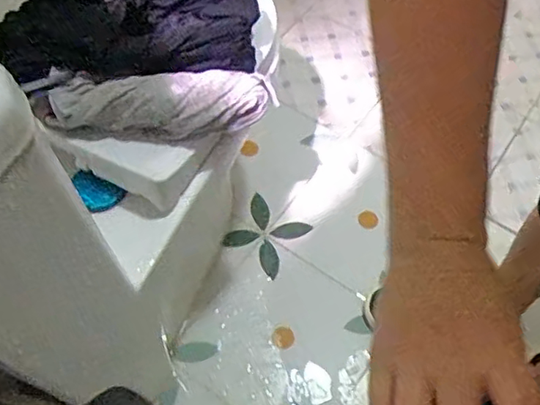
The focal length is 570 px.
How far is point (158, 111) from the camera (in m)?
0.637
